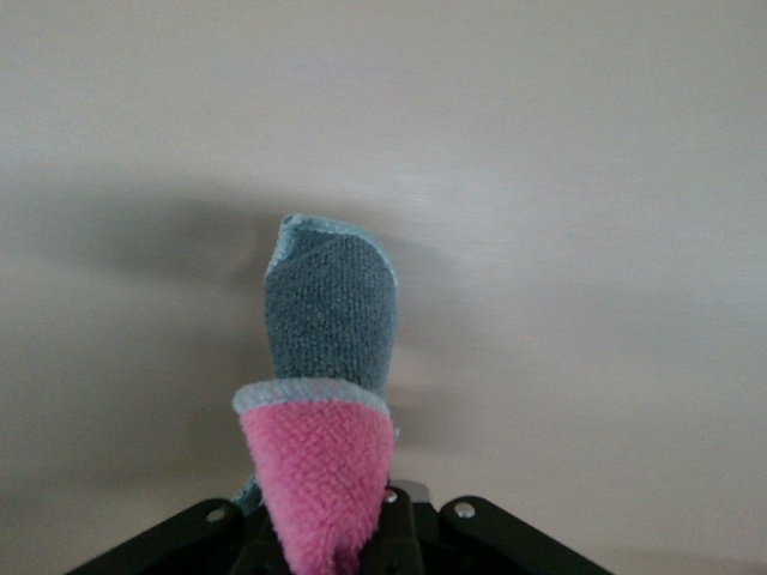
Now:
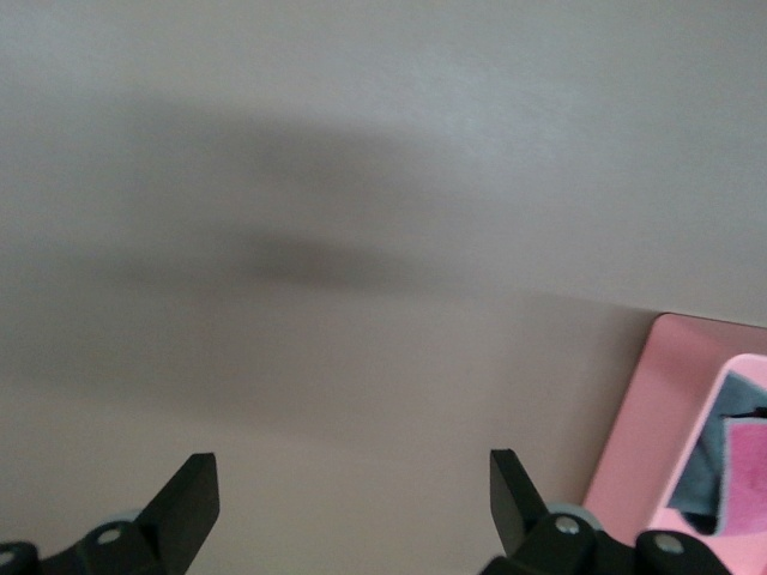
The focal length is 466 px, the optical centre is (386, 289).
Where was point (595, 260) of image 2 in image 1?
[717, 487]
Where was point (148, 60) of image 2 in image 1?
out of view
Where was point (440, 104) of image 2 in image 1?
[457, 237]
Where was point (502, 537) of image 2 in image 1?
on the gripper
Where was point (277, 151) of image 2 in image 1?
[149, 321]
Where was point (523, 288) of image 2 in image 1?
[602, 541]
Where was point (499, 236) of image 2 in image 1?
[561, 457]
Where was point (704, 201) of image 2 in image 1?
out of view
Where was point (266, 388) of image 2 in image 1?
out of view
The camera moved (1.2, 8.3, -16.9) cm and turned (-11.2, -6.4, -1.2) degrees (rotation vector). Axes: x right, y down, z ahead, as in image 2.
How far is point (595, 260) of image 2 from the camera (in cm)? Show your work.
Same point in image 1: (717, 487)
Lens distortion: small
Without the rotation = (717, 487) rotated by (11.2, 6.4, 1.2) degrees = (773, 406)
Parallax in x = 773 − 595 = 178 px
Pixels from centre = 773 − 386 = 387 px
Depth = (focal length × move right − pixels from centre × move ahead) ÷ parallax = (466 × 1.2 − 387 × (-16.9)) ÷ 178 = (559.2 − (-6540.3)) ÷ 178 = 7099.5 ÷ 178 = 39.9 cm
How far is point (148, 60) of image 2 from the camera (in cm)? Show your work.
Same point in image 1: out of view, so can't triangulate
Depth ≈ 34.5 cm
